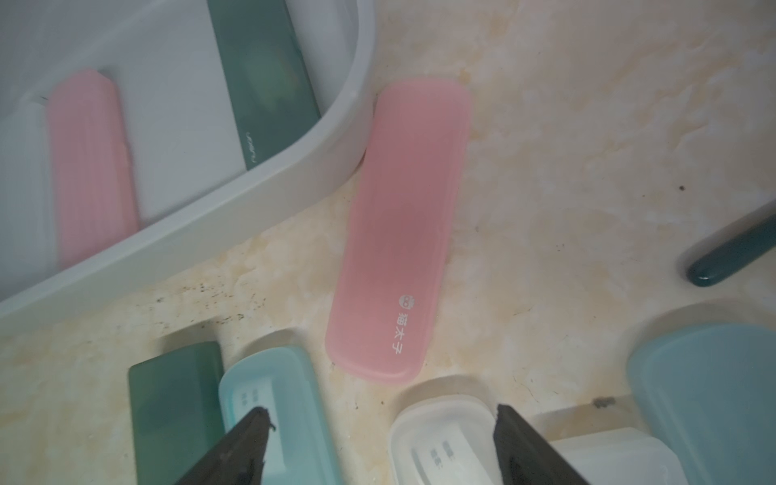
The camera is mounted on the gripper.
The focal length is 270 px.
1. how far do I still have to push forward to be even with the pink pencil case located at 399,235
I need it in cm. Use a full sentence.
Only counting the approach direction, the pink pencil case located at 399,235 is forward of the fingertip plane by 13 centimetres.
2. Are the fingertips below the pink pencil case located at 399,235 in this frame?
Yes.
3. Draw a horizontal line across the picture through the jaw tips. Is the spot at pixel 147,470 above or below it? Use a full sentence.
In the picture, the spot at pixel 147,470 is below the jaw tips.
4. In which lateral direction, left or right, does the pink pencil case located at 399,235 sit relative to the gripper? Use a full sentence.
To reach the pink pencil case located at 399,235, the hand has to go right.
